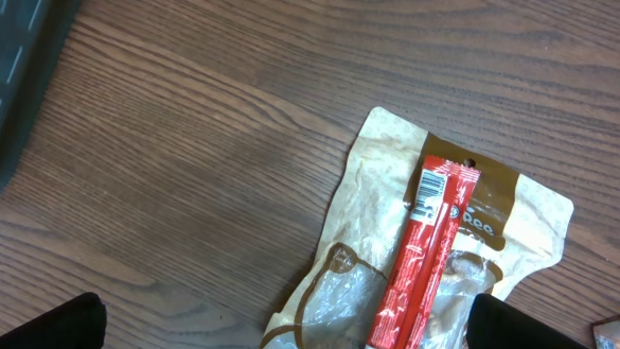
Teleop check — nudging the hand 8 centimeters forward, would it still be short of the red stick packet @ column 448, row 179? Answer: yes
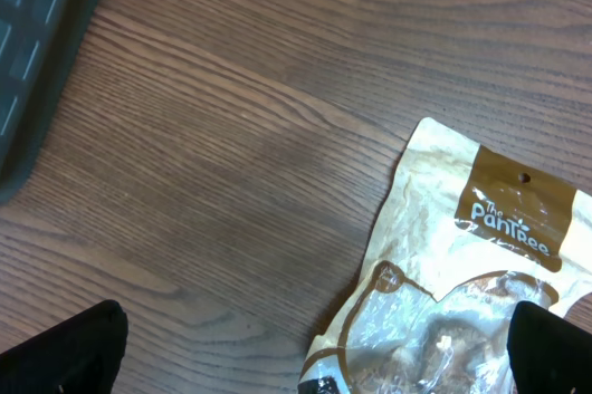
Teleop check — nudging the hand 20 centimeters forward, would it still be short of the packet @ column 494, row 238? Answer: no
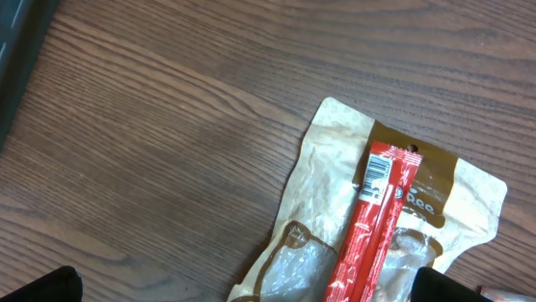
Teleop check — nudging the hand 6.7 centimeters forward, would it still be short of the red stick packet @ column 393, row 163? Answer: yes
